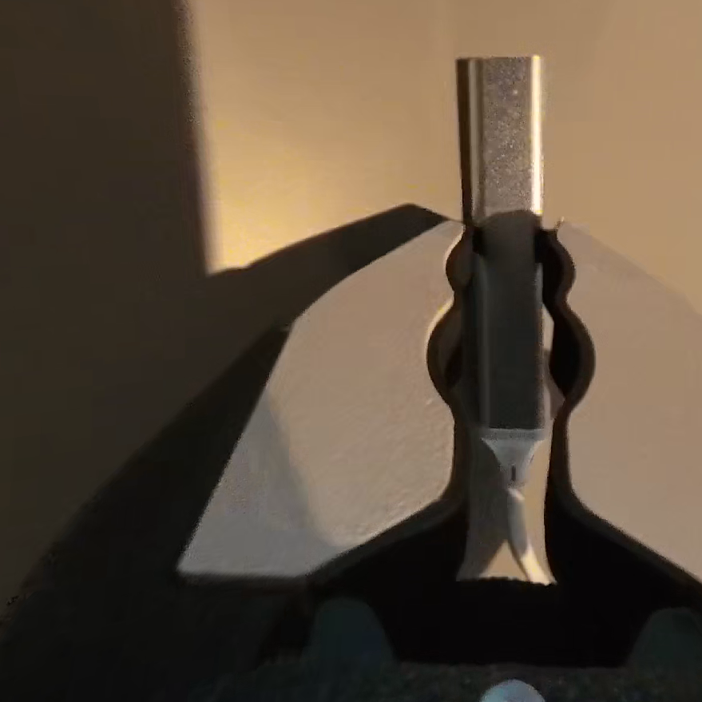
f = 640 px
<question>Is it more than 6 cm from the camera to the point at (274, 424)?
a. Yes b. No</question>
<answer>a</answer>
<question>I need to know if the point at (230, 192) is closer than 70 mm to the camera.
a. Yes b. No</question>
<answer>b</answer>
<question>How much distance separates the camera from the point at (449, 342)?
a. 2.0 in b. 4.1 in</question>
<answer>b</answer>
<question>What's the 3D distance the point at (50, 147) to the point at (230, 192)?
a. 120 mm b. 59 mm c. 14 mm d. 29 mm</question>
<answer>d</answer>
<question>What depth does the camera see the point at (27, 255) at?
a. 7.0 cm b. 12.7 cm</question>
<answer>b</answer>
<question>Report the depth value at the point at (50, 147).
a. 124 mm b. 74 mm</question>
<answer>a</answer>
